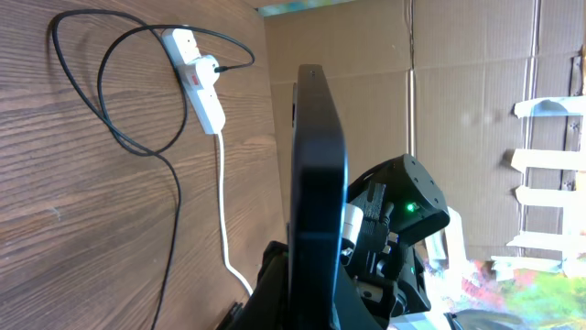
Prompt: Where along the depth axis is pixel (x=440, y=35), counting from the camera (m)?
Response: 0.836 m

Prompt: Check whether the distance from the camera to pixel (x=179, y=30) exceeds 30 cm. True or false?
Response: true

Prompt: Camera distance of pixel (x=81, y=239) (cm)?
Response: 35.2 cm

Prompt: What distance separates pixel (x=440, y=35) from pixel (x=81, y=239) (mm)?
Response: 945 mm

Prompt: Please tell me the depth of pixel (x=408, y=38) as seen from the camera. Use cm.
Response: 85.8 cm

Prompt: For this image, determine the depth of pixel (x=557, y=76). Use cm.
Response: 78.9 cm

